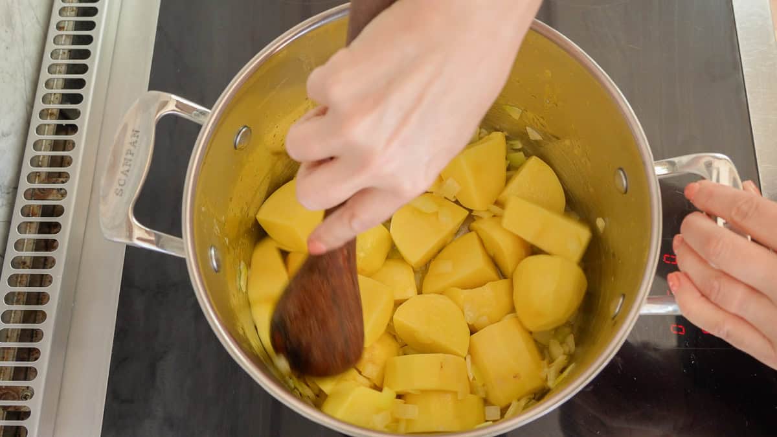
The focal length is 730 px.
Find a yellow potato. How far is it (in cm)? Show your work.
Pixel: (546, 228)
Edges: (504, 209), (586, 247)
Size in the image = √((586 - 504)² + (247 - 209)²) = 90 px
True size ≈ 5.4 cm
Depth = focal length × true size / size in the image = 730 × 5.4 / 90 = 43.8 cm
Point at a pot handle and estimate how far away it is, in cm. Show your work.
Pixel: (136, 170)
Edges: (124, 242), (155, 91)
Size in the image = √((155 - 124)² + (242 - 91)²) = 154 px
True size ≈ 7.8 cm
Depth = focal length × true size / size in the image = 730 × 7.8 / 154 = 37.0 cm
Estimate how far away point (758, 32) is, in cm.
48.8
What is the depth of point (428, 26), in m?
0.260
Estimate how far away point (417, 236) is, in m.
0.451
